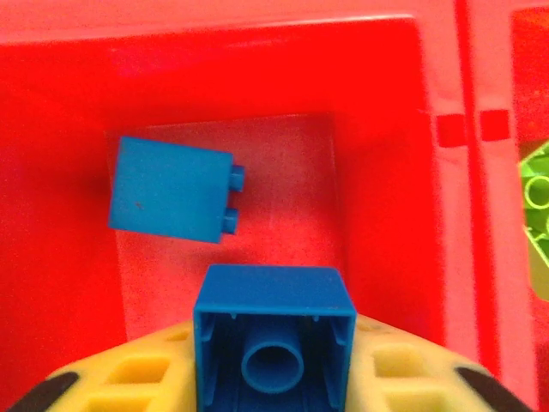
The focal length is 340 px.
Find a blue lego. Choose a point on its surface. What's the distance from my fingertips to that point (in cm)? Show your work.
Where the fingertips would meet: at (274, 331), depth ≈ 9.4 cm
Blue lego: at (275, 325), depth ≈ 7.5 cm
Ahead = object depth − fingertip depth = 7.5 − 9.4 = -1.9 cm
Right of the fingertips ≈ 0.0 cm
Down from the fingertips ≈ -0.8 cm
Total distance = √(ahead² + right² + down²) = √((-1.9)² + 0.0² + (-0.8)²) = 2.1 cm
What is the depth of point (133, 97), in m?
0.105
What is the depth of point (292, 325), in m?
0.077
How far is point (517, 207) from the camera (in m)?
0.076
